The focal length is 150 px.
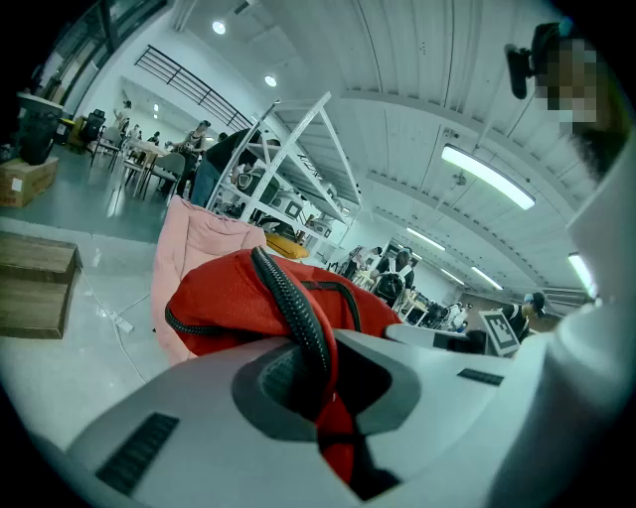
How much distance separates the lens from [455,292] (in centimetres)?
392.7

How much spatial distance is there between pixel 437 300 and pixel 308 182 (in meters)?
5.489

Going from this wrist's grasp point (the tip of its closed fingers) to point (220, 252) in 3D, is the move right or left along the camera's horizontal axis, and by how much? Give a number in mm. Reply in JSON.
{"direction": "left", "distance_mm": 576}

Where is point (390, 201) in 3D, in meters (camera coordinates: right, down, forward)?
(1.878, -1.388, 3.552)

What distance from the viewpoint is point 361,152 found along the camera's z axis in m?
2.423

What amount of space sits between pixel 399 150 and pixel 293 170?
5.840 ft

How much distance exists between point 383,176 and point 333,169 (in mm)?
1712

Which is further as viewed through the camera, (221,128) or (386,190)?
(221,128)

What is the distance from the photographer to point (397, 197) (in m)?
3.143

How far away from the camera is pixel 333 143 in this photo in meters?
1.143

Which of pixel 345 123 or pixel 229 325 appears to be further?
pixel 345 123

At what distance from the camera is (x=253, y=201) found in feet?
2.814

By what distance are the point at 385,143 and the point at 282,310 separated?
2.713 metres

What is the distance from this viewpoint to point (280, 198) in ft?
4.328

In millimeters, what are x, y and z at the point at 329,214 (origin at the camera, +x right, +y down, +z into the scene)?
(191, -664, 2403)

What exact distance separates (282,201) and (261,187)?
0.477 metres

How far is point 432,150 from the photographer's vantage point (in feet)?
4.671

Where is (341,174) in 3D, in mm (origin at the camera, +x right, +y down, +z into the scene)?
(285, -983, 1669)

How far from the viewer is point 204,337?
0.096m

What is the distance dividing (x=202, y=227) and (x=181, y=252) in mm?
168

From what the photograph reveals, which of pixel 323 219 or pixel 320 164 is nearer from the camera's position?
pixel 320 164

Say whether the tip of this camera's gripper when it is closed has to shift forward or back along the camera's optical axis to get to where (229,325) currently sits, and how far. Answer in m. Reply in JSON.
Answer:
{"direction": "back", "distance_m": 0.022}

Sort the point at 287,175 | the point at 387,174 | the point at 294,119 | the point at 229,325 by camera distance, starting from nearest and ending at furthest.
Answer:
the point at 229,325 → the point at 294,119 → the point at 287,175 → the point at 387,174

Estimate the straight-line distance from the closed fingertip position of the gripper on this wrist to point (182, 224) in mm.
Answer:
813

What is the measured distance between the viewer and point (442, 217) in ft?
8.462

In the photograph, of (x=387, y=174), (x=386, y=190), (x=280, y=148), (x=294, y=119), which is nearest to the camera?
(x=280, y=148)

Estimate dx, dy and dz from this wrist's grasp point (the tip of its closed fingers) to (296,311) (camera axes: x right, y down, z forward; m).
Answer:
(-0.020, -0.020, -0.025)
